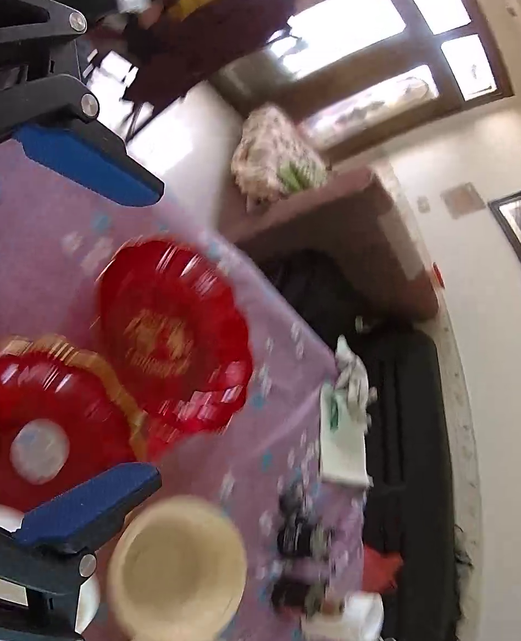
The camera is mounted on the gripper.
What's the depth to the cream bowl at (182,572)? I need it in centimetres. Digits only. 25.9
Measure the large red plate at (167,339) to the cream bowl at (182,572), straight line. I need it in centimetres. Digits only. 24.9
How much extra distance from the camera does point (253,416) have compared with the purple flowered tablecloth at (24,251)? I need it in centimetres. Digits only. 19.4
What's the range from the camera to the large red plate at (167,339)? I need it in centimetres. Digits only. 35.5
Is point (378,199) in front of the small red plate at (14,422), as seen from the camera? no
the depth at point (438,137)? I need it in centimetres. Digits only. 255.0
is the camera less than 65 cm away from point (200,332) yes
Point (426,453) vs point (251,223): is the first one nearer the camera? yes
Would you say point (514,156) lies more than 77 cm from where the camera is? yes
